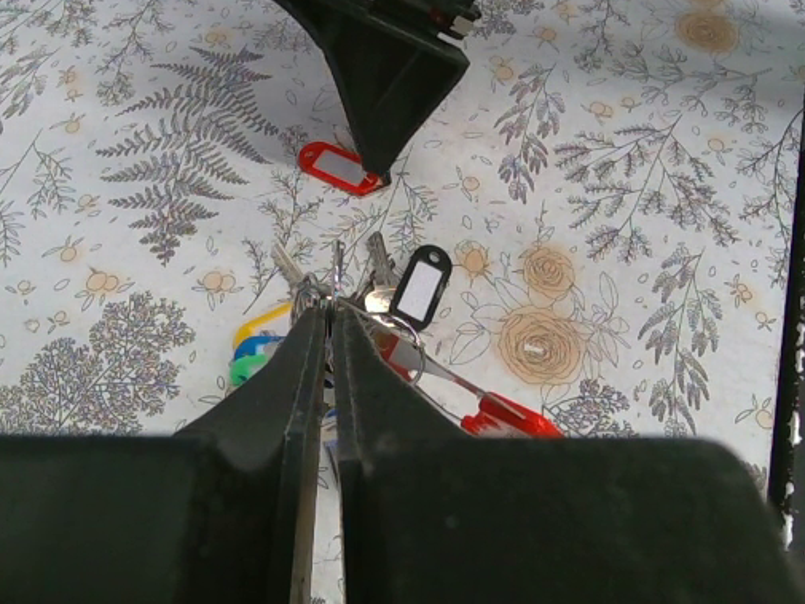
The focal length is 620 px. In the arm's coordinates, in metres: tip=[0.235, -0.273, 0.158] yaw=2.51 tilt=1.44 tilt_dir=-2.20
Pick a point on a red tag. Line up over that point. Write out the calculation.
Red tag: pixel (329, 163)
Spot straight below the gripper: (332, 462)
Error right in the picture ≈ -0.004 m
Error up in the picture ≈ 0.161 m
Picture right, in the arm's axes = (cos(yaw), sin(yaw)) = (cos(2.51), sin(2.51)) = (-0.807, 0.590)
Picture up, in the arm's axes = (-sin(yaw), cos(yaw)) = (-0.590, -0.807)
Move = error right × picture right + error up × picture up = -0.004 × (-0.807, 0.590) + 0.161 × (-0.590, -0.807) = (-0.092, -0.132) m
New position = tip + move = (0.235, -0.273) + (-0.092, -0.132) = (0.143, -0.405) m
Length of the move = √((-0.092)² + (-0.132)²) = 0.161 m
Lined up to begin with (within 0.02 m)? 0.161 ≥ 0.02, so no
